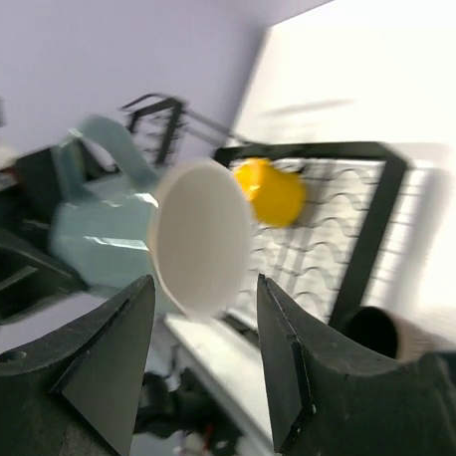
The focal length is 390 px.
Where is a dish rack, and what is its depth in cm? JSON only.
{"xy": [331, 261], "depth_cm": 52.8}
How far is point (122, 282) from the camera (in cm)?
19.9
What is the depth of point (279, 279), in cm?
59.3
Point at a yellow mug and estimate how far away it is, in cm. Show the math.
Pixel: (275, 193)
Edges: (258, 158), (291, 223)
Span in pixels = sqrt((291 - 258)^2 + (223 - 158)^2) = 73 px
Real span ≈ 10.8 cm
Depth = focal length * real span / span in pixels = 390 * 10.8 / 73 = 57.7 cm
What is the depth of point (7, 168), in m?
0.291
